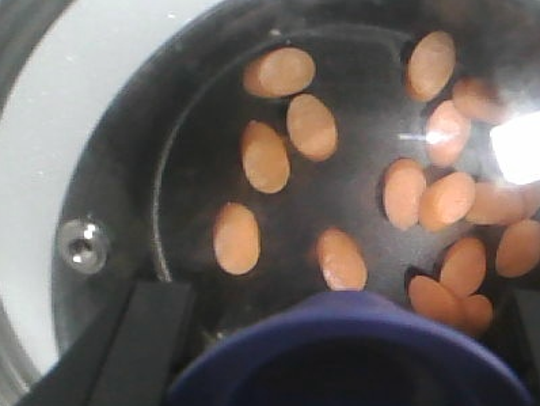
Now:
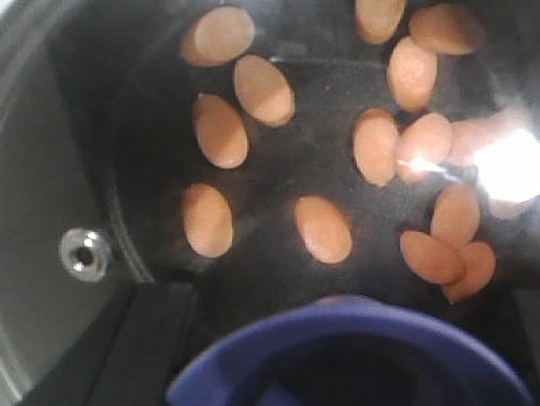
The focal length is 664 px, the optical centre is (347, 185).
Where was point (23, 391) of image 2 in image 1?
hidden
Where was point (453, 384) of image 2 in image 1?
on the gripper
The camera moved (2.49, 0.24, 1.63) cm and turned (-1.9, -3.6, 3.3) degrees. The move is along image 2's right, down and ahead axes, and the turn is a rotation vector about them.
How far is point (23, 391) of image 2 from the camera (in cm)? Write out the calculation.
Same point in image 1: hidden, so can't triangulate
Estimated depth ≈ 18.9 cm
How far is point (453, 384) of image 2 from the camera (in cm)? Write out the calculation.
Same point in image 1: it moves with the camera, so can't triangulate
Estimated depth ≈ 9.0 cm
